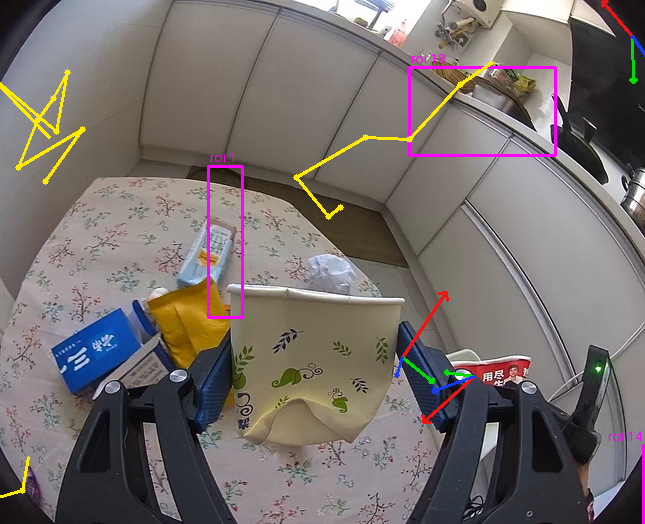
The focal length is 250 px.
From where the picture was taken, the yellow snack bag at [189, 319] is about twenty-one centimetres away.
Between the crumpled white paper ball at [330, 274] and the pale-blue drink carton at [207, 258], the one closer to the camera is the pale-blue drink carton.
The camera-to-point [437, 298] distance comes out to eighty-five centimetres.
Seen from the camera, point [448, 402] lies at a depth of six centimetres.
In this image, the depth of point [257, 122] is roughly eighty-one centimetres.
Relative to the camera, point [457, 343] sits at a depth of seventy-two centimetres.
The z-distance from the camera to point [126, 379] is fifteen centimetres.
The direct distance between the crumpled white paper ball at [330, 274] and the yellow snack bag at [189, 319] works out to twenty centimetres.
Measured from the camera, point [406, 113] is eighty-six centimetres away.
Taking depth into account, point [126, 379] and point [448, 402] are twenty-four centimetres apart.
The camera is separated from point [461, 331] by seventy-two centimetres.
